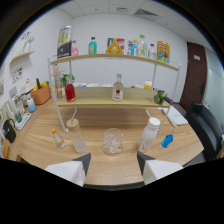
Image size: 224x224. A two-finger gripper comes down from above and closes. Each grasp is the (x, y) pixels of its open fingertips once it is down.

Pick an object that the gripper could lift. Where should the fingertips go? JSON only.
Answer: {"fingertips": [[100, 142], [125, 144]]}

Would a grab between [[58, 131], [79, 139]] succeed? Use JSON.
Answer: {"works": false, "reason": "slips"}

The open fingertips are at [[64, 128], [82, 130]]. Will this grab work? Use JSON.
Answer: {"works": true}

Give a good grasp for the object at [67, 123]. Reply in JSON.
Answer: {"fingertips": [[65, 131], [83, 126]]}

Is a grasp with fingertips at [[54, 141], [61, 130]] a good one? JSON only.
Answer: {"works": true}

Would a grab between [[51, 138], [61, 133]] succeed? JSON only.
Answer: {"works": true}

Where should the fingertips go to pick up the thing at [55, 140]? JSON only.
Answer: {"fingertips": [[50, 139], [62, 132]]}

